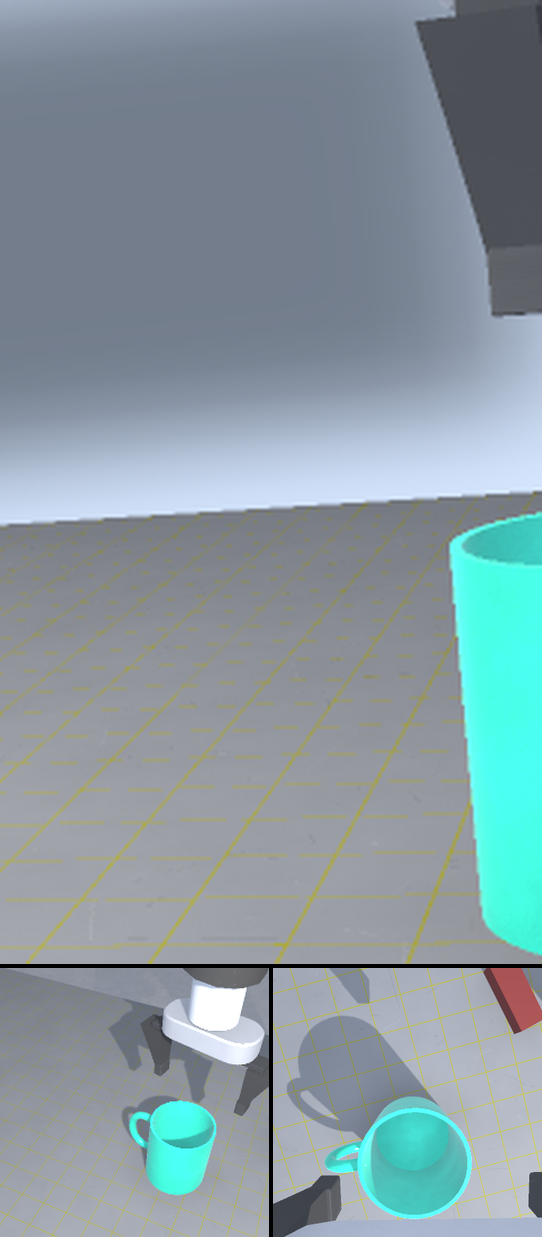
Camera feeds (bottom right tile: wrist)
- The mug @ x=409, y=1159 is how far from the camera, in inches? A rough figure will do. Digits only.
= 12
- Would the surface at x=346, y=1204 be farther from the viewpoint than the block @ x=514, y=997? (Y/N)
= Y
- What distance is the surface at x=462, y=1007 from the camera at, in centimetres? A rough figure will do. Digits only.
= 29
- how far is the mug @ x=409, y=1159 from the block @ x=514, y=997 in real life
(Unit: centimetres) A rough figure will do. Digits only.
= 20
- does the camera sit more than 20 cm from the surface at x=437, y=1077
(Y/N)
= Y
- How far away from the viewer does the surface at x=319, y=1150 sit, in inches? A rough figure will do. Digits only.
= 12
